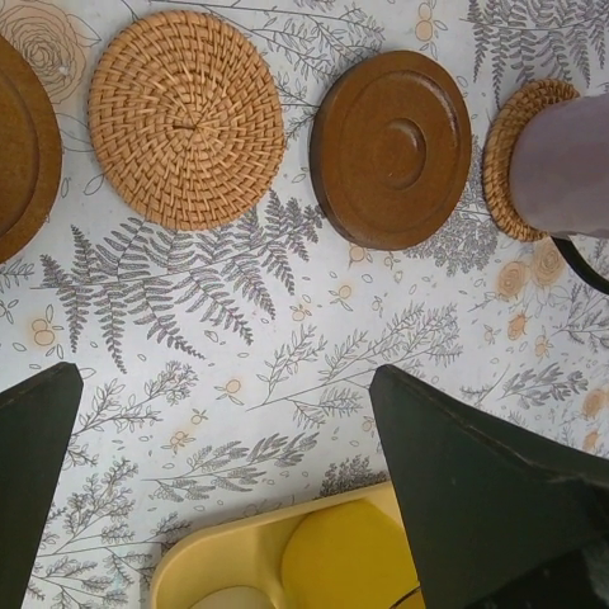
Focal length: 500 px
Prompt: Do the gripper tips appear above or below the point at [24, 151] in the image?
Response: below

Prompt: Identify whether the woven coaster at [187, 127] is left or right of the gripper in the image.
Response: left

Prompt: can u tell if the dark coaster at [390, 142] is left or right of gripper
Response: right

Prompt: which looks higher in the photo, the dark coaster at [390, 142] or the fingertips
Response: the dark coaster at [390, 142]

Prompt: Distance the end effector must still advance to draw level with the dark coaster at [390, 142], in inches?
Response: roughly 6.8 inches

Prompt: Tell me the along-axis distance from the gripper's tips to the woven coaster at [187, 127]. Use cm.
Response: roughly 13.5 centimetres

